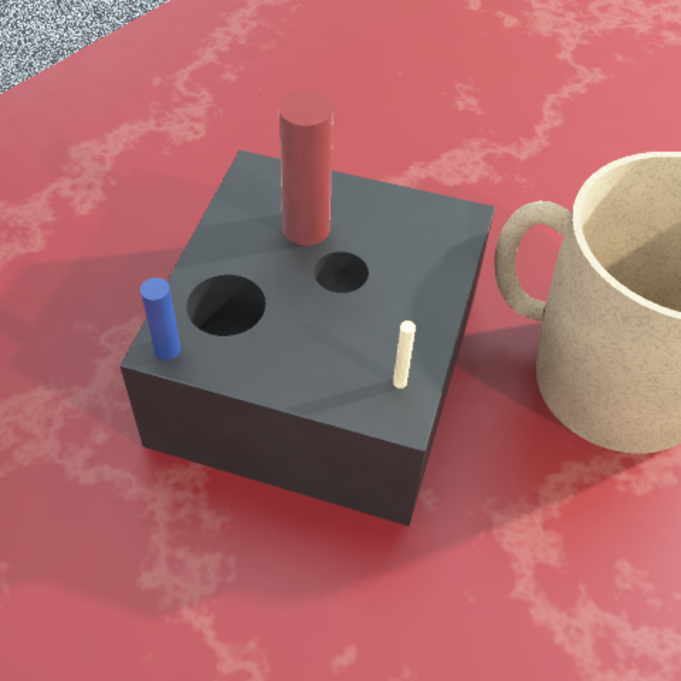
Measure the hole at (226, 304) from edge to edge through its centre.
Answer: 3.5 centimeters
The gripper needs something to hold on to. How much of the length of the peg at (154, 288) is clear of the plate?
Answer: 3.9 centimeters
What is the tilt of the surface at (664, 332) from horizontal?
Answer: 90°
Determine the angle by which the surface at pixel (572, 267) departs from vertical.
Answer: 0°
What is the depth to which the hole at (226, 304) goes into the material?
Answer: 3.0 centimeters
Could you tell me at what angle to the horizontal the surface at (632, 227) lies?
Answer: 88°
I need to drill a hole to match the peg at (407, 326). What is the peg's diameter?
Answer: 0.5 centimeters
